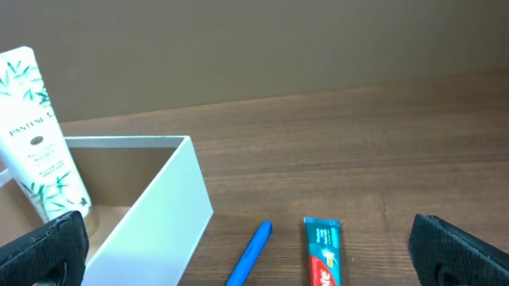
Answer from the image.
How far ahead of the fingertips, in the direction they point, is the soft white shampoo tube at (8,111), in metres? 0.203 metres
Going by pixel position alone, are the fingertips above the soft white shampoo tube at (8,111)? no
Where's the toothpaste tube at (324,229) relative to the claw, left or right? right
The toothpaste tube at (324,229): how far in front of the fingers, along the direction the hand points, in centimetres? 16.9 centimetres
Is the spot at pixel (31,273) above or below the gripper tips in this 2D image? below
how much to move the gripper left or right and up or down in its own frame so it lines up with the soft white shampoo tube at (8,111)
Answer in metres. 0.229 metres left, 0.062 metres down
